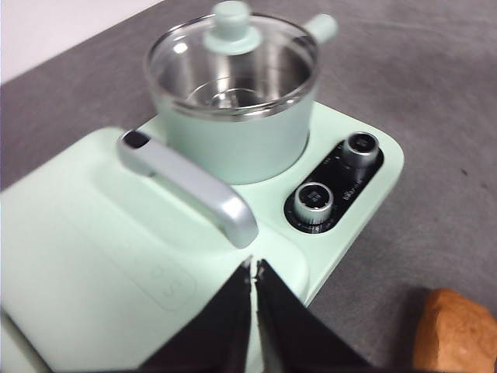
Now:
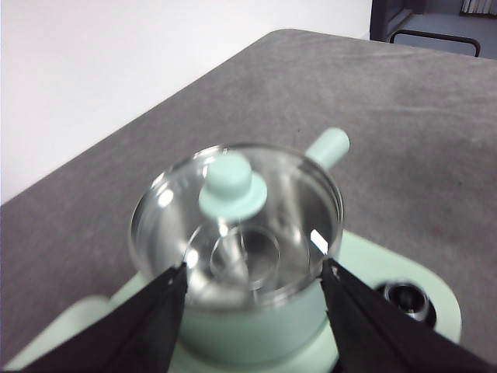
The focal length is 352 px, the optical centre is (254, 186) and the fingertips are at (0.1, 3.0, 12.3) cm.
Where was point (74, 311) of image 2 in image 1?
[95, 134]
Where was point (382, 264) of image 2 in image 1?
[347, 127]
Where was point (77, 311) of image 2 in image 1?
[97, 134]
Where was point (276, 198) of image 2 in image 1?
[267, 66]
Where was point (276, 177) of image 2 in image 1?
[269, 46]
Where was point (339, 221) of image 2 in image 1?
[313, 72]
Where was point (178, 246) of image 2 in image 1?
[185, 93]
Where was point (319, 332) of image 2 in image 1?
[293, 165]
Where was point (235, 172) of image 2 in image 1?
[235, 14]
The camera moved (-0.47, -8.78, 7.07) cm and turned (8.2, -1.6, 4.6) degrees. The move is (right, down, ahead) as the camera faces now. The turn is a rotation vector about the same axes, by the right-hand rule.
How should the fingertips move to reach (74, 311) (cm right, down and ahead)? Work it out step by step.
Match in image 1: (95, 134)
Lens distortion: small
Without the rotation = (95, 134) rotated by (-8.2, 1.6, -4.6) degrees = (106, 197)
Parallax in y = 197 - 311 = -114 px
Pixels from centre = 197 - 186 = 11 px
Depth = (focal length · move down - pixels from centre · move ahead) / parallax = (352 · (-8.78) - 11 · 7.07) / (-114) = (-3090.56 - 77.77) / (-114) = -3168.33 / (-114) = 27.8 cm
Right of the camera ≈ -14.1 cm
Down from the camera ≈ 9.7 cm
Offset = (right, down, depth) - fingertips = (-14.1, 9.7, 27.8) - (0.1, 3.0, 12.3) = (-14.2, 6.7, 15.5) cm
Is that point where the fingertips would close? no
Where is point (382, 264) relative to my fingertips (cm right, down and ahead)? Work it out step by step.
Match in image 1: (347, 127)
Lens distortion: small
Without the rotation = (347, 127) rotated by (-8.2, 1.6, -4.6) degrees = (353, 170)
Parallax in y = 170 - 264 = -94 px
Pixels from centre = 170 - 186 = -16 px
Depth = (focal length · move down - pixels from centre · move ahead) / parallax = (352 · (-8.78) - (-16) · 7.07) / (-94) = (-3090.56 - (-113.12)) / (-94) = -2977.44 / (-94) = 31.7 cm
Right of the camera = (x - centre x) · depth / focal length = (382 - 254) · 31.7 / 352 = 11.5 cm
Down from the camera = (y - centre y) · depth / focal length = (264 - 186) · 31.7 / 352 = 7.0 cm
Offset = (right, down, depth) - fingertips = (11.5, 7.0, 31.7) - (0.1, 3.0, 12.3) = (11.4, 4.0, 19.4) cm
Is that point where the fingertips would close? no
